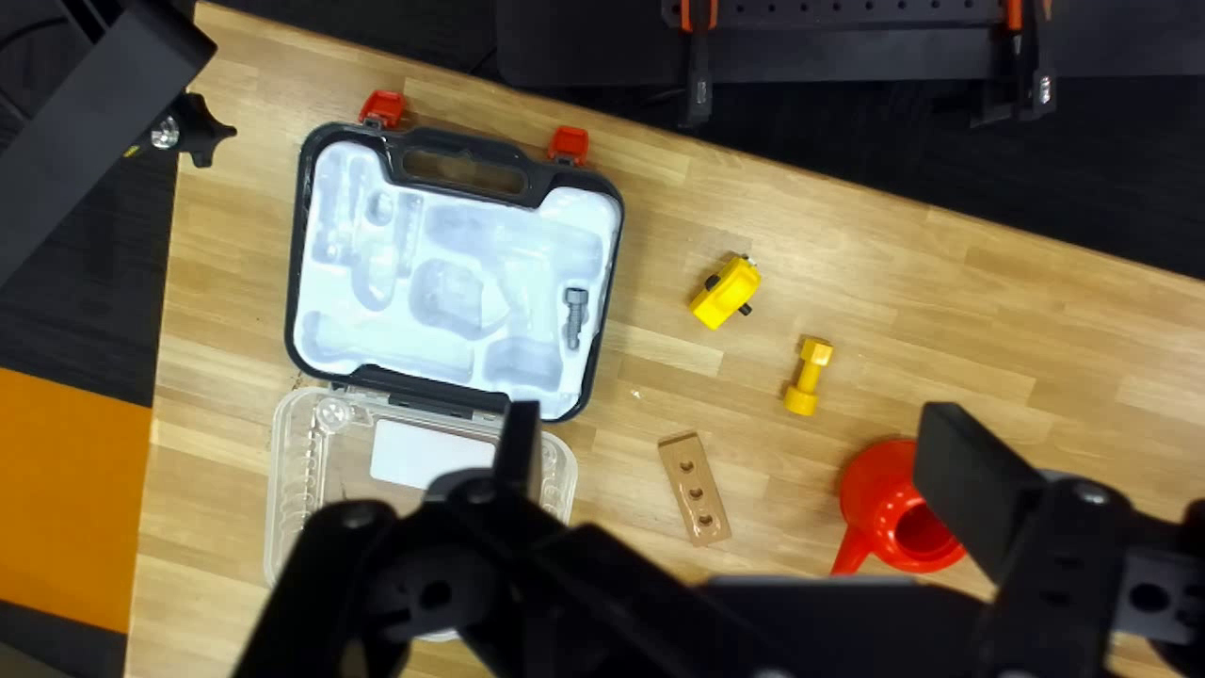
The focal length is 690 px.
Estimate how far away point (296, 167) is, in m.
0.621
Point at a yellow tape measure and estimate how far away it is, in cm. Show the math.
Position in the image: (727, 294)
Edge pixels: (702, 322), (756, 268)
Apparent span = sqrt((756 - 702)^2 + (322 - 268)^2) = 76 px
True span: about 6.5 cm
Distance from the camera = focal length * true span / apparent span = 690 * 6.5 / 76 = 59.0 cm
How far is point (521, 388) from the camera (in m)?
0.629
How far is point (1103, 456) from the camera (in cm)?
65.0
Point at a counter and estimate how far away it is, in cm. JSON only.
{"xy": [971, 301], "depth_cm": 62.4}
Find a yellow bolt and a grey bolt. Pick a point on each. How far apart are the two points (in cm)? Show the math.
Yellow bolt: pixel (807, 380), depth: about 62.9 cm
Grey bolt: pixel (575, 314), depth: about 60.4 cm
Offset in the image plane: about 21.8 cm
Depth offset = 62.9 - 60.4 = 2.5 cm
Distance = sqrt(offset in the image plane^2 + depth offset^2) = sqrt(21.8^2 + 2.5^2) = 21.9 cm
